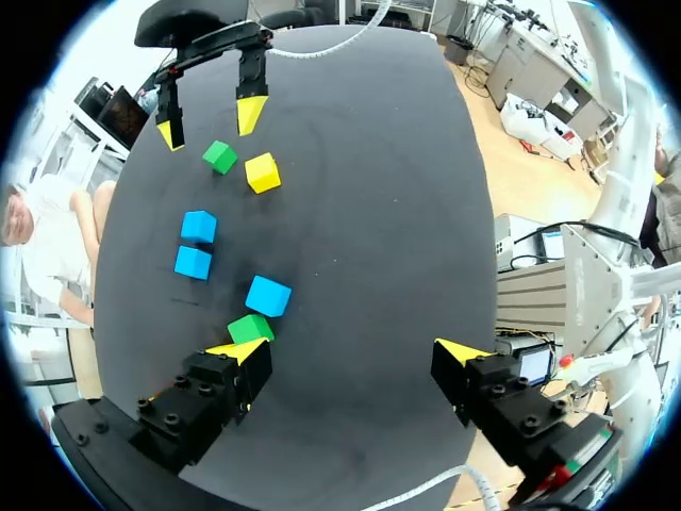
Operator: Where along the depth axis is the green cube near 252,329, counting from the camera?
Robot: About 18.3 cm.
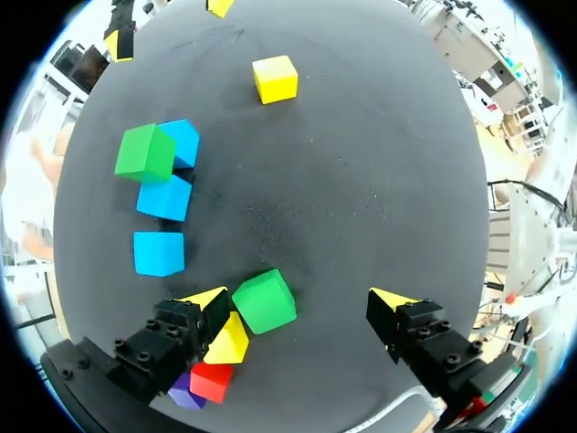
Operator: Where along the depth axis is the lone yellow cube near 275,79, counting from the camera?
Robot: About 11.8 cm.
